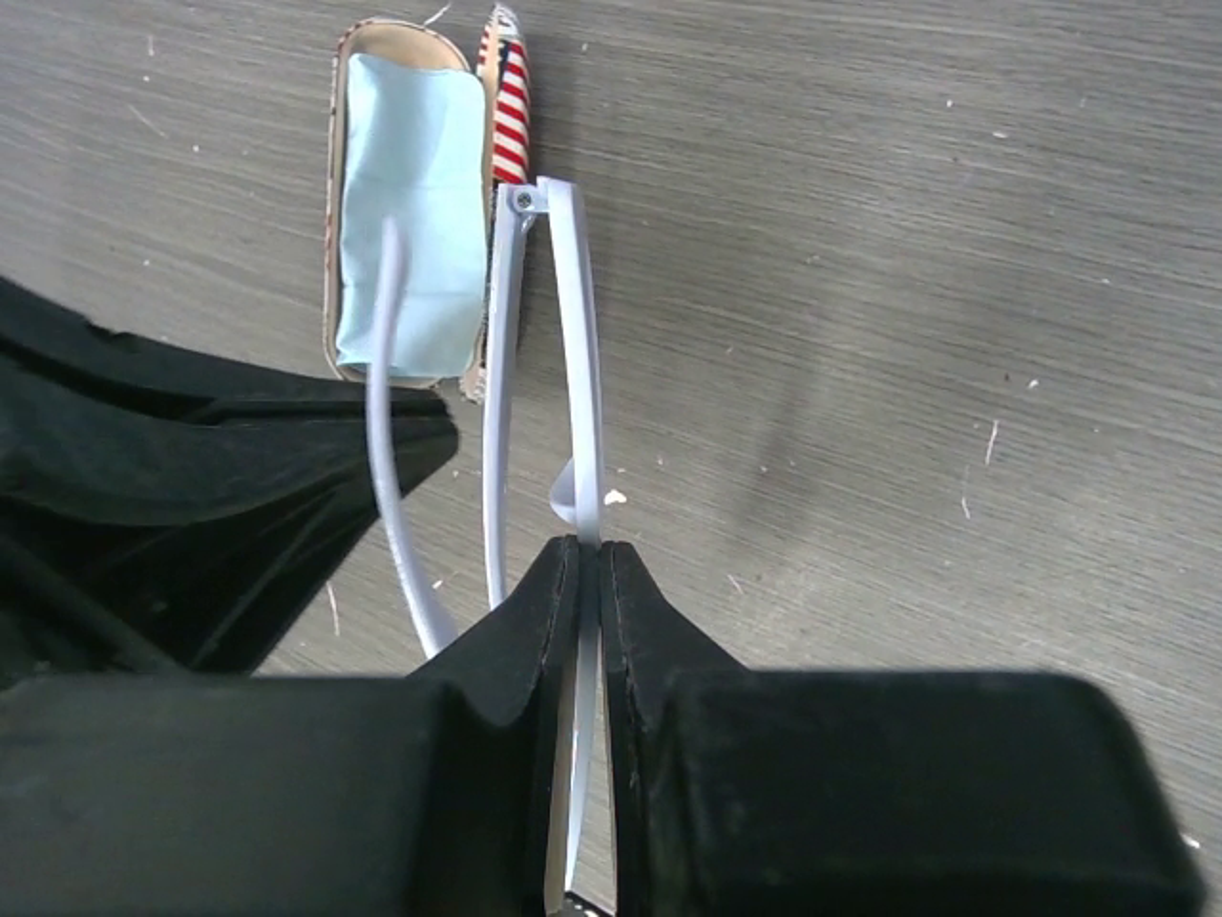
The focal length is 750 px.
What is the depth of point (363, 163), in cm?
32.1
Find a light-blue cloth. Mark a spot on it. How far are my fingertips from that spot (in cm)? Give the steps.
Where the fingertips would meet: at (589, 557), depth ≈ 14.9 cm
Light-blue cloth: at (413, 170), depth ≈ 33.5 cm
Forward = object depth - fingertip depth = 33.5 - 14.9 = 18.6 cm
Right of the fingertips ≈ -8.2 cm
Down from the fingertips ≈ -15.1 cm
Straight-line distance = √(forward² + right² + down²) = √(18.6² + (-8.2)² + (-15.1)²) = 25.3 cm
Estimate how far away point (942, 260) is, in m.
0.279
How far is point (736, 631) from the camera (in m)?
0.320
